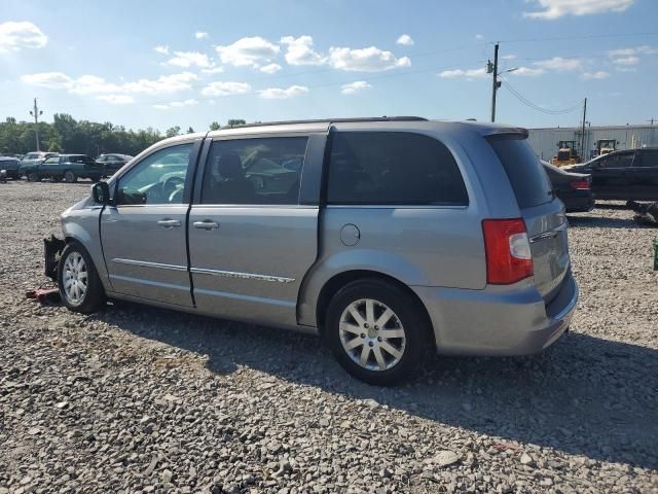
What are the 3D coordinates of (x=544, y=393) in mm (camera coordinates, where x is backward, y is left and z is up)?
(-3791, -1486, -1010)

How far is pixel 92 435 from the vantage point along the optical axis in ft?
10.6

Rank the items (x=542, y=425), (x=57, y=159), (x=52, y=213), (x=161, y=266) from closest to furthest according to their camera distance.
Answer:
(x=542, y=425) → (x=161, y=266) → (x=52, y=213) → (x=57, y=159)

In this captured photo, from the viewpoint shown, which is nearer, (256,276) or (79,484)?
(79,484)

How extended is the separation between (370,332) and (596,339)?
7.44ft

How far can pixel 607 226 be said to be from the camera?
38.2 feet

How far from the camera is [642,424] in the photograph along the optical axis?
3.36 m

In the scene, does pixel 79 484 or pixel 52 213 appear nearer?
pixel 79 484

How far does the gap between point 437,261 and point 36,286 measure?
5.32 meters

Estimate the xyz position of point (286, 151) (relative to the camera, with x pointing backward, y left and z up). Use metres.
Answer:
(-4.26, 0.33, 0.74)

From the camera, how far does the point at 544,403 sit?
3.65 meters

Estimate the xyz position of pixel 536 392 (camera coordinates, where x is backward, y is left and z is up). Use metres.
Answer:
(-3.81, -1.44, -1.01)

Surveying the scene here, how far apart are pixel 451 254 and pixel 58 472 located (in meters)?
2.54

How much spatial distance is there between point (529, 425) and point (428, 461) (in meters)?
0.79

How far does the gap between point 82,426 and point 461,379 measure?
8.39 feet

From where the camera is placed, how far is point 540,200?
3855mm

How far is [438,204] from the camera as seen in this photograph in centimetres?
357

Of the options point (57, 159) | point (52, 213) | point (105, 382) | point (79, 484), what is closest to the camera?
point (79, 484)

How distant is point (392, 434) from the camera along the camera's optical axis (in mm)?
3266

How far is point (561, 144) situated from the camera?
4894 cm

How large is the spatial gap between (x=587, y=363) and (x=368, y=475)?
7.54 ft

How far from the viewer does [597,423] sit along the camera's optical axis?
11.1 feet
